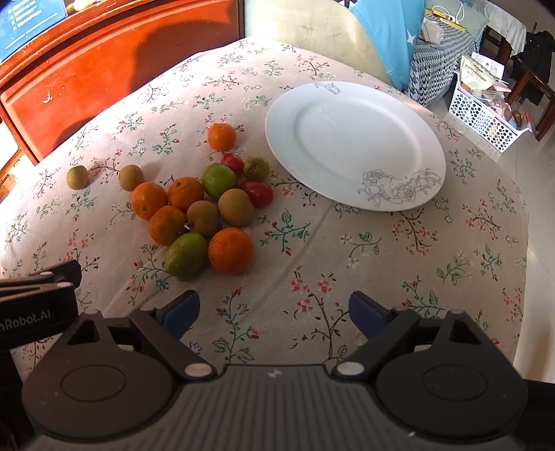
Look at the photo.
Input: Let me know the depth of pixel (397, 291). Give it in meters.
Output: 0.186
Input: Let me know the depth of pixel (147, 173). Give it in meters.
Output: 0.241
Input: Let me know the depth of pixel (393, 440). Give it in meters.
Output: 0.032
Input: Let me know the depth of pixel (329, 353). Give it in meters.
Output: 0.162
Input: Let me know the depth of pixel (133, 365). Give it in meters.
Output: 0.053
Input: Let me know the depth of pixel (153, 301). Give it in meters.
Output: 0.177
